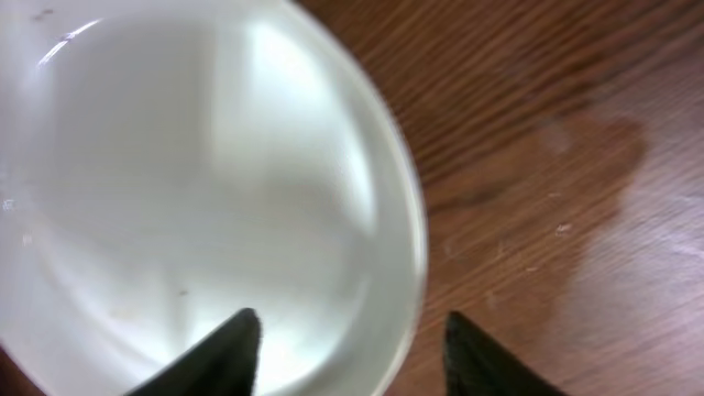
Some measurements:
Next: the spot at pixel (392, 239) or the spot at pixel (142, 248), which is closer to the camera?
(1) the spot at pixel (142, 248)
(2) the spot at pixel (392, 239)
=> 2
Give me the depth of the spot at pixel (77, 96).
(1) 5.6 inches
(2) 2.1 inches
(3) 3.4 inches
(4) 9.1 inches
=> 1
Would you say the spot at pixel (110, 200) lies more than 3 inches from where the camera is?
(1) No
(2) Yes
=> 2
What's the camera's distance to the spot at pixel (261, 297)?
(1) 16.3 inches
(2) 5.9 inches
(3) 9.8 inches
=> 2
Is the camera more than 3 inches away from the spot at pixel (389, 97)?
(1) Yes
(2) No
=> 1
